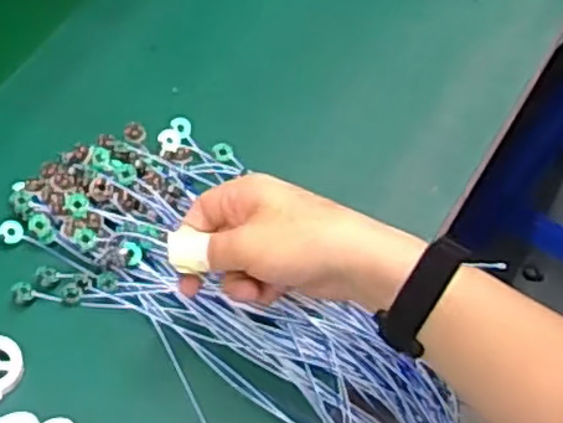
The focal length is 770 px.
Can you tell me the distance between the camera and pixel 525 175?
48.34 inches

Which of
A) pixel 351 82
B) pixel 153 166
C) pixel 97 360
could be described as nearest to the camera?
pixel 97 360

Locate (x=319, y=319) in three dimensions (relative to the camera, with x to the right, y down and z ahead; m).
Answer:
(0.027, 0.078, 0.557)

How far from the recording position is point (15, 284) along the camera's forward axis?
561 millimetres

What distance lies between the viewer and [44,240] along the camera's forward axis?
580 mm

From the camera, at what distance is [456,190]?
64.9 cm

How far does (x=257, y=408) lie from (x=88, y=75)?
325mm

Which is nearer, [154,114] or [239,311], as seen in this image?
[239,311]

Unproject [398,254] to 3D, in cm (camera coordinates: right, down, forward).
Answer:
(6.3, 2.4, 42.4)

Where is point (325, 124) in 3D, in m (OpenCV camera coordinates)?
(0.038, -0.075, 0.698)

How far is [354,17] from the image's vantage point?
76.2cm

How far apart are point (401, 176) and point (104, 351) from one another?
0.29m

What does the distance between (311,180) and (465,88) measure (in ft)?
0.56

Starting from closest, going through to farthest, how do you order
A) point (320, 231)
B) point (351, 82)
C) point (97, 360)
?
1. point (320, 231)
2. point (97, 360)
3. point (351, 82)

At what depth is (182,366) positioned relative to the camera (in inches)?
21.25

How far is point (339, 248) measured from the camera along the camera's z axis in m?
0.43

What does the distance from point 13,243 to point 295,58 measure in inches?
12.35

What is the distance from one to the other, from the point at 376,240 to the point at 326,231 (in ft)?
0.09

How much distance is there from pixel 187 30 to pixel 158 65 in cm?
5.4

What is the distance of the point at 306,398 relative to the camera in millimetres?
532

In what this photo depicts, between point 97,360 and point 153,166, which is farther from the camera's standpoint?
point 153,166

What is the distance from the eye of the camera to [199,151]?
2.112 ft

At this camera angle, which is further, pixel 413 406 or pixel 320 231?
pixel 413 406
